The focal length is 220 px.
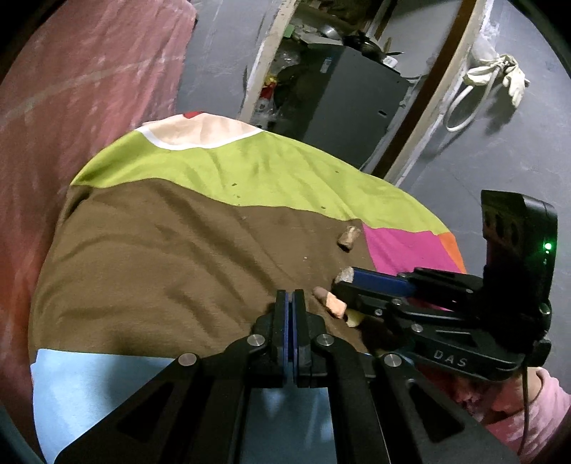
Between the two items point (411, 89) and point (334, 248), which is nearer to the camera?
point (334, 248)

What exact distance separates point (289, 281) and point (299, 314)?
0.153 feet

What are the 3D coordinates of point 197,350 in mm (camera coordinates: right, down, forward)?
(-42, 52, 87)

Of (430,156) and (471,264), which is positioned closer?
(471,264)

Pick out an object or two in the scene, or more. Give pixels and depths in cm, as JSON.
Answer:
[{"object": "orange scrap", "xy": [332, 302], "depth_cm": 13.7}, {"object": "greyish scrap", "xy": [344, 275], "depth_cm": 16.1}, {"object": "colourful cloth", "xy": [161, 257], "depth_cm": 11.4}]

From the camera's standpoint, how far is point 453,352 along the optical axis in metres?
0.075

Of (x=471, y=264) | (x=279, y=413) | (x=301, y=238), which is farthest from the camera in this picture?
(x=471, y=264)

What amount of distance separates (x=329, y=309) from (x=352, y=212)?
143mm

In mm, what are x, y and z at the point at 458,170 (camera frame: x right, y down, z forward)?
(722, -295, 675)

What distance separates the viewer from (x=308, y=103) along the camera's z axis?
0.987 metres

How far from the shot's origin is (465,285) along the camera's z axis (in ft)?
0.439

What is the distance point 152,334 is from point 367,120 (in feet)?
4.185

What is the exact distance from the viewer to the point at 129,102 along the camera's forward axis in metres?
0.192

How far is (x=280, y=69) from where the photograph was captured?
1238mm

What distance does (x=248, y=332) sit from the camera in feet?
0.343

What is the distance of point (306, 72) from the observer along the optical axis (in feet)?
3.310

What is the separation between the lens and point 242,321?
10.9 cm

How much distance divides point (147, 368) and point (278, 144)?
1.010 ft
